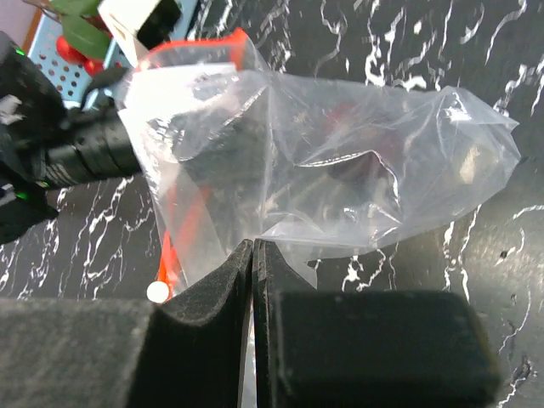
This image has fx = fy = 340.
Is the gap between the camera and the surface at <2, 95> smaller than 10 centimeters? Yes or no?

no

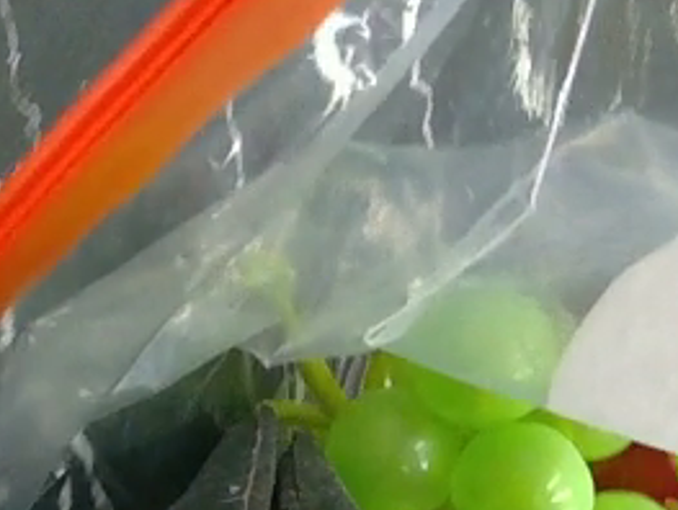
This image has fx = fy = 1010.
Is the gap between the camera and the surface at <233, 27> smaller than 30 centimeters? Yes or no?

yes

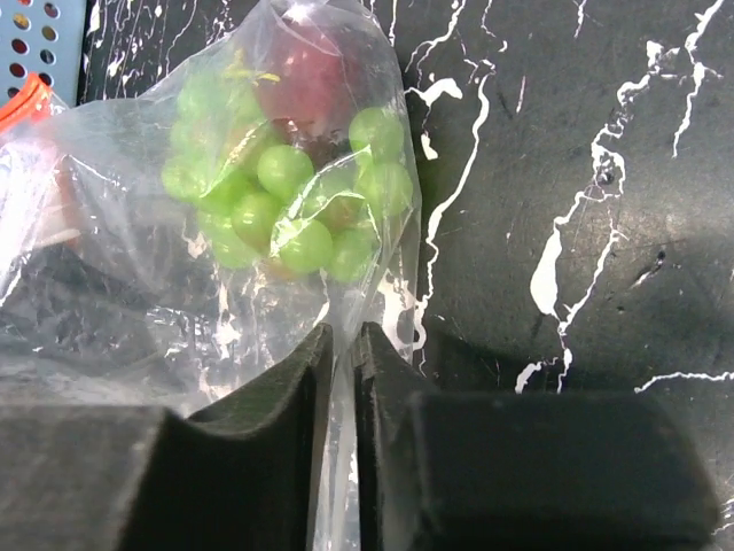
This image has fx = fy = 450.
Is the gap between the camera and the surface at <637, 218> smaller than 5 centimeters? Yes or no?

no

